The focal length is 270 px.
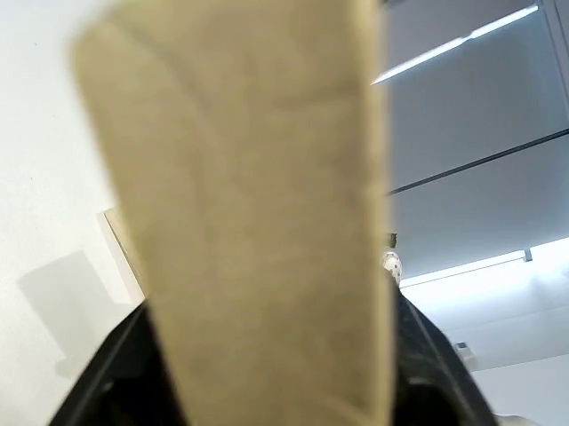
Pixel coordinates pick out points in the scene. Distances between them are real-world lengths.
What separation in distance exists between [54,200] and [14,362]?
0.110 meters

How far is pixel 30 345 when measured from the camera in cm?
15.7

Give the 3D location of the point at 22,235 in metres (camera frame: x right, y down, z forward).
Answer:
(-0.167, 0.002, 0.171)

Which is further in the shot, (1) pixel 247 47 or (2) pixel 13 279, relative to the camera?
(2) pixel 13 279

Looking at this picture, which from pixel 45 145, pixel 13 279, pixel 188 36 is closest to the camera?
pixel 188 36

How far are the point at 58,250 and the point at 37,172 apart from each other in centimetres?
5.8

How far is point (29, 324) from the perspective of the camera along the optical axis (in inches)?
6.31

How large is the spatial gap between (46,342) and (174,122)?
190mm

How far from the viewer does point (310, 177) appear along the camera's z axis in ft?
0.181

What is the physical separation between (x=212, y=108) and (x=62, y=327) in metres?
0.200

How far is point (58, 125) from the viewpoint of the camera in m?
0.216

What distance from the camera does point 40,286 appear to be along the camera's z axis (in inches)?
6.77

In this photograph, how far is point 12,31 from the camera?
200mm

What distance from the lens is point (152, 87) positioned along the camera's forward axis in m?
0.053

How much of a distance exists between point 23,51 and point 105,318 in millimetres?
219

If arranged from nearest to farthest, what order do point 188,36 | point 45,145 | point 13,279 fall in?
point 188,36 → point 13,279 → point 45,145

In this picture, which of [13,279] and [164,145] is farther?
[13,279]

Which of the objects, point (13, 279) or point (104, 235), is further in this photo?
point (104, 235)

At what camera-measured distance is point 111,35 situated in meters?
0.053

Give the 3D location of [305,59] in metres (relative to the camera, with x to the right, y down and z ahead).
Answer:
(0.004, -0.033, 0.051)

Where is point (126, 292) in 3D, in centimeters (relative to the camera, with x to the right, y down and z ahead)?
(-13.3, 5.1, 22.9)

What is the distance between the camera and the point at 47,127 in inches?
8.18

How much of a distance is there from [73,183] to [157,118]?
0.702ft
